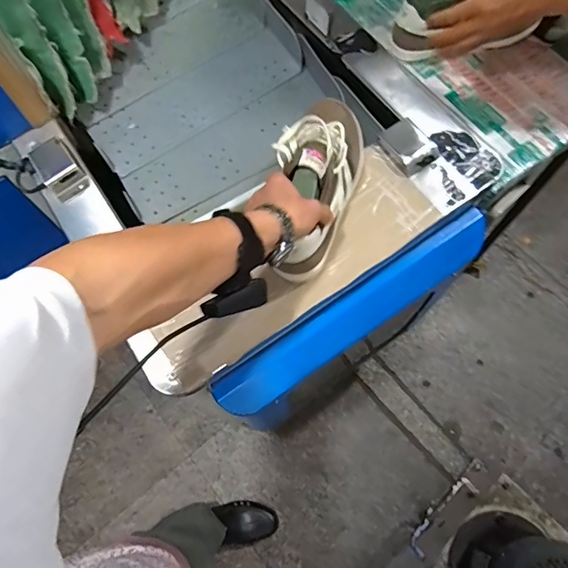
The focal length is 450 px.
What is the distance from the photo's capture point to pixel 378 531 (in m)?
1.174

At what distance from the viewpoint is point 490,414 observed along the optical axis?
1279 millimetres

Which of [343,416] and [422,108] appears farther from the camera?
[343,416]

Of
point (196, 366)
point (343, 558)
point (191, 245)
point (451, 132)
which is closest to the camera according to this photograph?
point (191, 245)

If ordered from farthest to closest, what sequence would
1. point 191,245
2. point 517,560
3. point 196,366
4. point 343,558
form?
point 343,558 > point 517,560 > point 196,366 > point 191,245

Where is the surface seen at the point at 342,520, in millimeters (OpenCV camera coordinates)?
(154, 621, 1187)

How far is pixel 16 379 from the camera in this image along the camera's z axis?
0.727 feet

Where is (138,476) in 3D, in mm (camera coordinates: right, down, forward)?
(-399, 529, 1239)

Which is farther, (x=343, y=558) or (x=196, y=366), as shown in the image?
(x=343, y=558)

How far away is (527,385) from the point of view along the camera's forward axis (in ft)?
4.241

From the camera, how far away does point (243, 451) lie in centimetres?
126.1

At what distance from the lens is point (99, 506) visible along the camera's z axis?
1.209 metres

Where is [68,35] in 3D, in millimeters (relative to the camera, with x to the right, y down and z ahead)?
(-315, -363, 661)

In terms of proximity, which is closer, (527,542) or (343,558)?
(527,542)

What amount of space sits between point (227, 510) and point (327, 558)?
0.936 feet

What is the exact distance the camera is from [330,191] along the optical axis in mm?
570

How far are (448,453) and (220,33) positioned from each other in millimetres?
1152

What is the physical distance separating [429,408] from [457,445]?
0.117 meters

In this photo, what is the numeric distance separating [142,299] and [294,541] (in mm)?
1071

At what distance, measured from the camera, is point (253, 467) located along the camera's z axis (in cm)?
124.5

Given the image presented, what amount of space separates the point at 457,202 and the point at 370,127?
174 mm

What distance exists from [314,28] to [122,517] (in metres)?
1.229

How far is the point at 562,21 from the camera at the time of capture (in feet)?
2.785
